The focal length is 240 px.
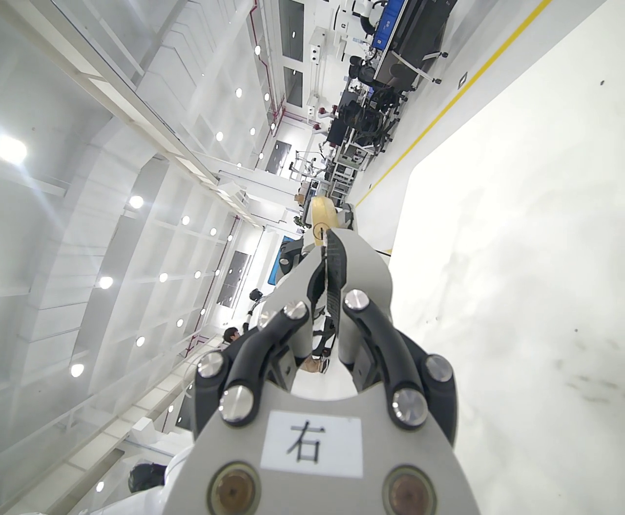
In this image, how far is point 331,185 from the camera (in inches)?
257.38

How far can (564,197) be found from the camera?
23.0 centimetres

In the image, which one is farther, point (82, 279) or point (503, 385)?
point (82, 279)

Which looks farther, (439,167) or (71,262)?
(71,262)

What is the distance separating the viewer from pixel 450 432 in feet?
0.216

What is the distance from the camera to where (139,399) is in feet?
18.691

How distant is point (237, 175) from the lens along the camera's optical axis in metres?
5.913

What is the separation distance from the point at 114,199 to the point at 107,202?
0.580 ft

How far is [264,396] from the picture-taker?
0.070m

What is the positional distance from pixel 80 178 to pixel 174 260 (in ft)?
9.953

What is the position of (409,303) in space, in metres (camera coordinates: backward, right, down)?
(-0.471, 0.190, 0.117)

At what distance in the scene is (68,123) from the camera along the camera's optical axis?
329.1 centimetres

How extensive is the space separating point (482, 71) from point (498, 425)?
284.1 cm

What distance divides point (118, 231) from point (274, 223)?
4185 mm

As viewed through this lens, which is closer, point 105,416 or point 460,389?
point 460,389

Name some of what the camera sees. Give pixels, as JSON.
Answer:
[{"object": "keyhole", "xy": [320, 227]}, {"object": "key", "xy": [324, 251]}]

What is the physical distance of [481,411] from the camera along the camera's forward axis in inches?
9.67

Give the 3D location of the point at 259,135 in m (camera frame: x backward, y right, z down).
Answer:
(-7.633, -1.844, -3.613)
